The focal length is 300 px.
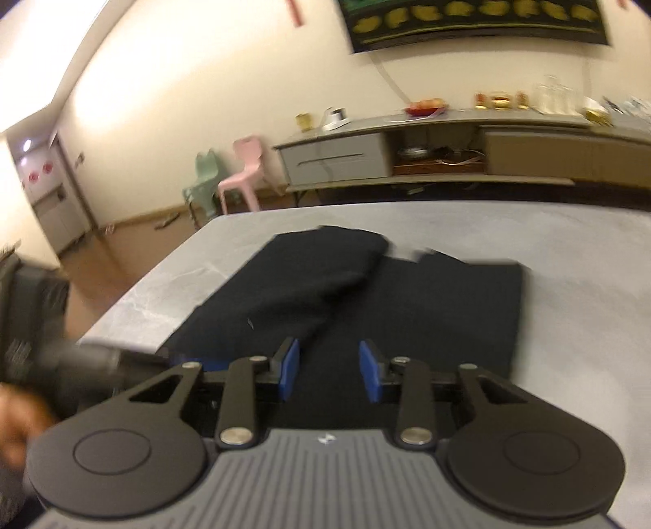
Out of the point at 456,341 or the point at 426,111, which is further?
the point at 426,111

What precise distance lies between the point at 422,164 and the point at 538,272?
1247 millimetres

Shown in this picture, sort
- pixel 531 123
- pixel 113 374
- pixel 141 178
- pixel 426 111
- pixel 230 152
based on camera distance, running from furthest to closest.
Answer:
pixel 141 178 > pixel 230 152 > pixel 426 111 > pixel 531 123 > pixel 113 374

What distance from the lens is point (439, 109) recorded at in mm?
1311

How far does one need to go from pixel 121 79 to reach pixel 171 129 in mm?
943

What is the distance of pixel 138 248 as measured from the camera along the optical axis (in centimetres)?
244.6

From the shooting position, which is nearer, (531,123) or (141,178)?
(531,123)

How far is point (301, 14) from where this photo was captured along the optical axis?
1.34 metres

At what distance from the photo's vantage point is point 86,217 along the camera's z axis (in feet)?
12.00

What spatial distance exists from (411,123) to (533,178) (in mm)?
632

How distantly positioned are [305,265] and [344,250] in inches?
2.14

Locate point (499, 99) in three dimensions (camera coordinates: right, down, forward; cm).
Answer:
(91.4, -92.4, 121.7)

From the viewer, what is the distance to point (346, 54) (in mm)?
1432

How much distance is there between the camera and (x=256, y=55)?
5.299 feet

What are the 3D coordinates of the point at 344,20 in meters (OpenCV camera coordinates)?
(0.100, -1.359, 1.212)

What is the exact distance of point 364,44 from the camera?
4.173 ft

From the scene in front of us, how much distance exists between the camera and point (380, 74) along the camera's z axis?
1.44m

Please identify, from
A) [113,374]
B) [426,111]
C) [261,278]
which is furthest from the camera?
[426,111]

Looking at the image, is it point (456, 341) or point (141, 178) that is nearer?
point (456, 341)

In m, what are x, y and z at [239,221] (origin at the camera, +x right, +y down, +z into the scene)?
(-0.184, -0.113, 0.627)

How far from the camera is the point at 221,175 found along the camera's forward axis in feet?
7.73

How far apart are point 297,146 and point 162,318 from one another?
1409 mm

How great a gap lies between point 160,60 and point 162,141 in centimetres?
80.3
